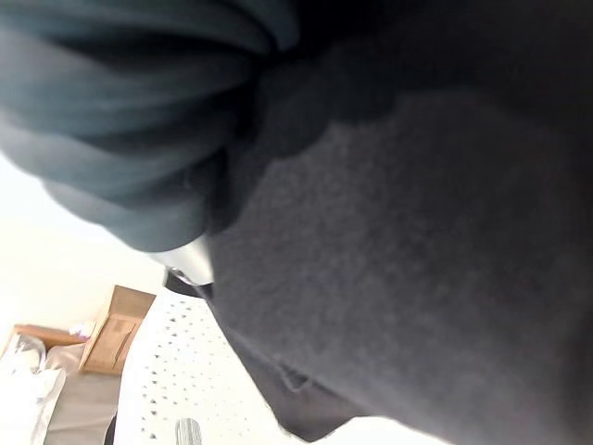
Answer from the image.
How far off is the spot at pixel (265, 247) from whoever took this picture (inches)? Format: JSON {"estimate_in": 3.0}
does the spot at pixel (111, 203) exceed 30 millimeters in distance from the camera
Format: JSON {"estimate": true}
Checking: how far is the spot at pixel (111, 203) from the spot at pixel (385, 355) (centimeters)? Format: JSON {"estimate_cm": 8.1}
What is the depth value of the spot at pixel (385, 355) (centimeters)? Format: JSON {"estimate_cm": 6.4}
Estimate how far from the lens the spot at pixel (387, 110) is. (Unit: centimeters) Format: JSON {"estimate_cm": 5.4}
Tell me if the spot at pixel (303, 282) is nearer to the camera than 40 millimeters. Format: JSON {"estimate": false}
